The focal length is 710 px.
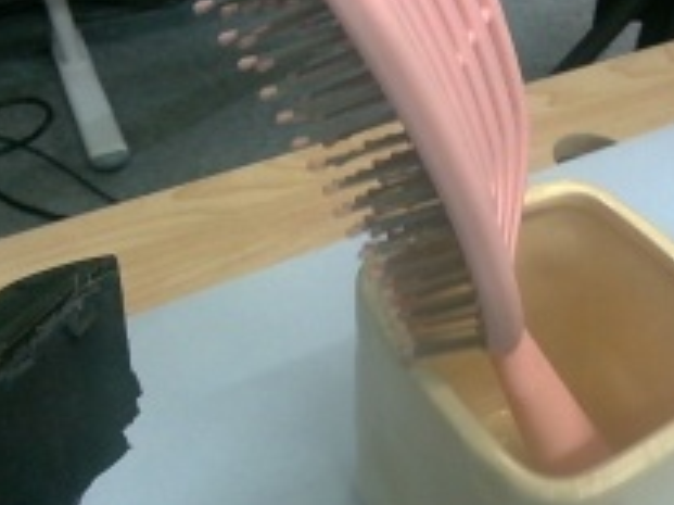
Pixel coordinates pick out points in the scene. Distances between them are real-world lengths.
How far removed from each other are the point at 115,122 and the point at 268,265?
3.798 feet

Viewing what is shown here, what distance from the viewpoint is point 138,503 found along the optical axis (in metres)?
0.250

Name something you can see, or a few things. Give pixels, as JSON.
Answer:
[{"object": "brush", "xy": [421, 79]}]

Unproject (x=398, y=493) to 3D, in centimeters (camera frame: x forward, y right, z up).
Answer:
(19.1, 1.7, -6.6)

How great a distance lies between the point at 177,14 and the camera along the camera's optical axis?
5.821 ft

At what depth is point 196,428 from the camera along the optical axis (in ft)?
0.885

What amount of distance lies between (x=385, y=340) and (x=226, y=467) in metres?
0.124

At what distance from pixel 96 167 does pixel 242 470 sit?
1213mm

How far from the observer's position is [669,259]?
176 millimetres

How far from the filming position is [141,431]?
0.270m

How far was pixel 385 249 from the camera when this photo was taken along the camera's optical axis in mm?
134

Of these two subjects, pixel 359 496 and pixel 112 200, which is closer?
pixel 359 496

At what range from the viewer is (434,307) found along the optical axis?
0.142m

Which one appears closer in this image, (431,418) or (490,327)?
(490,327)

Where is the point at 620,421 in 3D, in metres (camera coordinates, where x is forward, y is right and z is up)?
(0.219, 0.091, -0.055)

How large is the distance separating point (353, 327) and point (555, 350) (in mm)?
97

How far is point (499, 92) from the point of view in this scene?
0.476 ft

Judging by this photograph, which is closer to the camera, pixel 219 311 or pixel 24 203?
pixel 219 311
